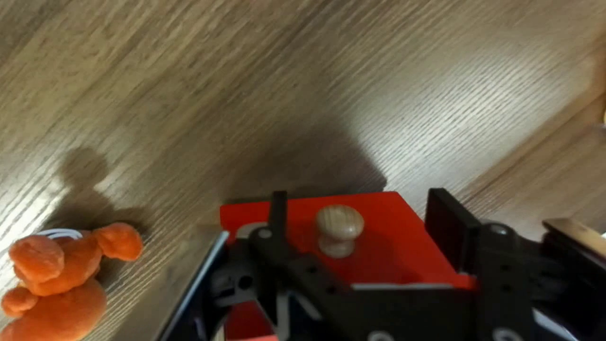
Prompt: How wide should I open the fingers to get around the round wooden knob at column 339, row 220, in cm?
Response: 2

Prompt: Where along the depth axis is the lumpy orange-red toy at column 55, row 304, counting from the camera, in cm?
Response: 18

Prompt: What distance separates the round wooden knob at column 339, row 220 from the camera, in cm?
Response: 17

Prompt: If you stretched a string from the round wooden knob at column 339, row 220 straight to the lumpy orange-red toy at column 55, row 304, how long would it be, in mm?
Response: 153

